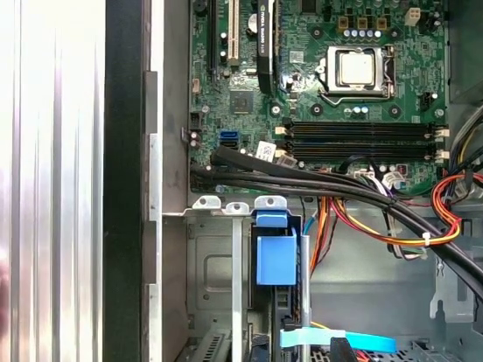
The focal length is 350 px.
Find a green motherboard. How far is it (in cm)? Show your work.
Pixel: (397, 35)
Opposite edges: (190, 97), (445, 97)
Size in pixels = 445 - 190 = 255 px
True size ~ 24.5 cm
Distance from the camera = focal length * true size / size in pixels = 350 * 24.5 / 255 = 33.6 cm
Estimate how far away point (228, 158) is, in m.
0.262
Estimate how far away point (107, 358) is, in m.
0.166
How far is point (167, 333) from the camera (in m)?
0.256
